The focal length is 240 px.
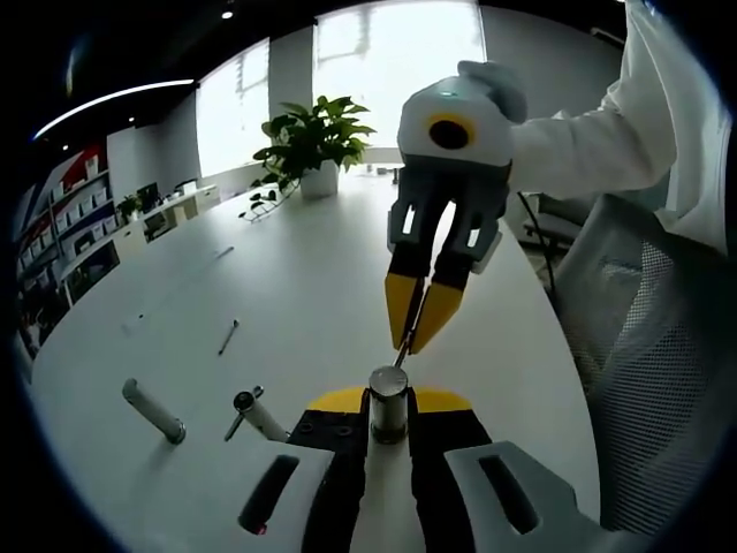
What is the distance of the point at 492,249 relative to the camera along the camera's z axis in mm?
152

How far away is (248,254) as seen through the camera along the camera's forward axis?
1.360 ft

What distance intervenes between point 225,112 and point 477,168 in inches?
152.06

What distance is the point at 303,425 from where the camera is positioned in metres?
0.071

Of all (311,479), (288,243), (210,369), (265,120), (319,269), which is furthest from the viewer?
(265,120)

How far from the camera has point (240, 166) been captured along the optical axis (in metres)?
2.606

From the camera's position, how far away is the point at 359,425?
0.077m

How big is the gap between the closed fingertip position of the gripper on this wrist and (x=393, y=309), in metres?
0.056

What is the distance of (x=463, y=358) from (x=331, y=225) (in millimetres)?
413

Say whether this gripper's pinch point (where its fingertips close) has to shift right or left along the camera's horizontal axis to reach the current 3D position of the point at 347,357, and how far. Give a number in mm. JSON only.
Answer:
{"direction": "left", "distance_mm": 36}

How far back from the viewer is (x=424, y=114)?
11.5 centimetres

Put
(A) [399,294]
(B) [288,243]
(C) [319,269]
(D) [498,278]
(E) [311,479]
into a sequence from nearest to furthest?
1. (E) [311,479]
2. (A) [399,294]
3. (D) [498,278]
4. (C) [319,269]
5. (B) [288,243]

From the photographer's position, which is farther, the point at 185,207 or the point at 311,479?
the point at 185,207

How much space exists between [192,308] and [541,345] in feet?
1.452

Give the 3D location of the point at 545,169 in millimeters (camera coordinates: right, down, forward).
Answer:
(154, -106, 175)

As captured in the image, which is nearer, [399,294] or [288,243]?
[399,294]

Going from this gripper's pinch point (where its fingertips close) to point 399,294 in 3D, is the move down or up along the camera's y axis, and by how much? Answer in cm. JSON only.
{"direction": "up", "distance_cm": 5.1}

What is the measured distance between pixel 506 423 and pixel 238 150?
367.7cm

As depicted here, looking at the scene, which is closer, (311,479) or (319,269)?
(311,479)

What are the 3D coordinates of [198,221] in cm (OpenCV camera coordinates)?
(-70.3, -23.0, 71.4)

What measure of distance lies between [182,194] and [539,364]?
3.925 meters

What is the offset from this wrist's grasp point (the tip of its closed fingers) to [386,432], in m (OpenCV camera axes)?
(-0.001, 0.039, 0.020)

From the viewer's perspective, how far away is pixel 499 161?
128 mm

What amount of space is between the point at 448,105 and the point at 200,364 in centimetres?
30.4

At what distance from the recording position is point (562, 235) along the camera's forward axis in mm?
1114

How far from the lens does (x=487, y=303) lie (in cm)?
26.7

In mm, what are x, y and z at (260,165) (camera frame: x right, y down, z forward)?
(-1527, -1460, 2522)
